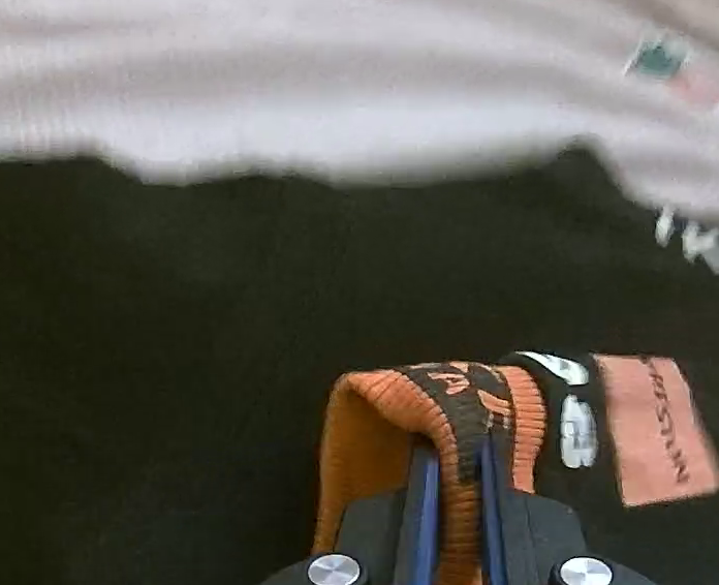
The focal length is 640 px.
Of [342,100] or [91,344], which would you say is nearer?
[91,344]

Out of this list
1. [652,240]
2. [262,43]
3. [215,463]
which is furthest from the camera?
[262,43]

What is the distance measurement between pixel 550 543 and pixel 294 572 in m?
0.037

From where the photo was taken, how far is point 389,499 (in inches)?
3.96

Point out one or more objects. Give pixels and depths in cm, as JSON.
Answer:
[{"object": "pale strawberry-print sheet", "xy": [251, 32], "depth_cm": 25.8}, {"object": "black garment", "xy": [44, 363], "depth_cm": 14.3}]

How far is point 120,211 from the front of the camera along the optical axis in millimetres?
170

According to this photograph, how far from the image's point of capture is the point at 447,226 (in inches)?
8.37

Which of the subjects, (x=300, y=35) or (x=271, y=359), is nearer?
(x=271, y=359)

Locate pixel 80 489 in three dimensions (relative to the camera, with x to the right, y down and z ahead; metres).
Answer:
(-0.064, 0.043, 0.128)

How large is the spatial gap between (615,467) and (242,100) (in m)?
0.187

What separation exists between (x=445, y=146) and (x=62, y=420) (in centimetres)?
17.5

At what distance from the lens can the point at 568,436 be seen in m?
0.163

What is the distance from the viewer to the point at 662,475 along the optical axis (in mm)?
166

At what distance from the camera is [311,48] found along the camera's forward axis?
26.0cm

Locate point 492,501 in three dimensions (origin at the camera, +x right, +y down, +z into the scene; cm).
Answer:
(2.0, 3.3, 9.6)

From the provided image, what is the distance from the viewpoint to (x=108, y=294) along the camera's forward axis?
15.7cm

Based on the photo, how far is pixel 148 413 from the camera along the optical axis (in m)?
0.144

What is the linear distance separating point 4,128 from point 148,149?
5.9 cm
